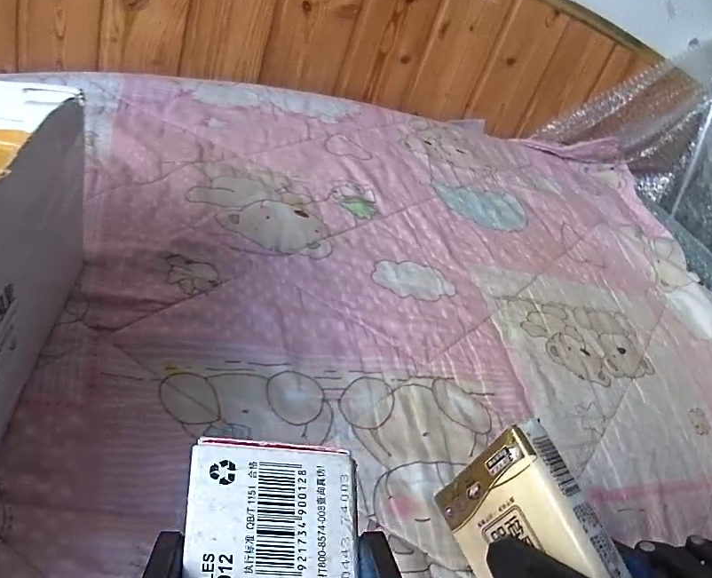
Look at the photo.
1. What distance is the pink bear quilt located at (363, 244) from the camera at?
Approx. 42.5 cm.
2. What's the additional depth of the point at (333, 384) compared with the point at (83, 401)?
Approx. 6.3 cm.
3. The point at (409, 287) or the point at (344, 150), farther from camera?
The point at (344, 150).
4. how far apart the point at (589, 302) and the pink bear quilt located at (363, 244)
Approx. 23.0 cm.
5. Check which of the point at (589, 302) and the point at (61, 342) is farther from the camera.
The point at (589, 302).
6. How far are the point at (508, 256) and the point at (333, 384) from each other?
Approx. 25.4 cm.
